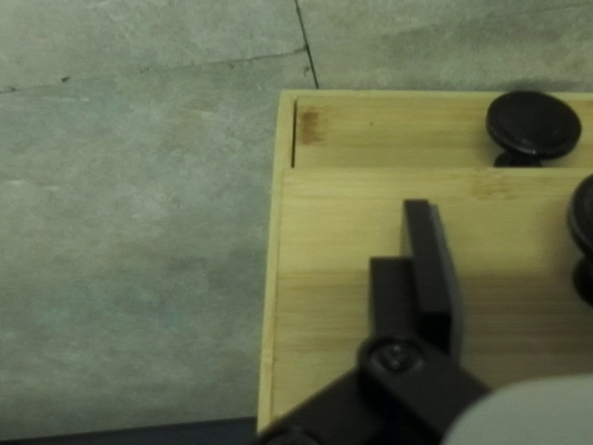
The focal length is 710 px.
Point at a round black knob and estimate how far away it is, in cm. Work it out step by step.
Location: (533, 123)
Edges: (487, 129), (581, 127)
Span in the image = √((581 - 487)² + (129 - 127)²) = 94 px
Physical span ≈ 3.1 cm
Distance from the camera = focal length × physical span / span in the image = 710 × 3.1 / 94 = 23.4 cm
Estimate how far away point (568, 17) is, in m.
0.258
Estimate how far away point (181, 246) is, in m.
0.355
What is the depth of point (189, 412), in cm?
50.0
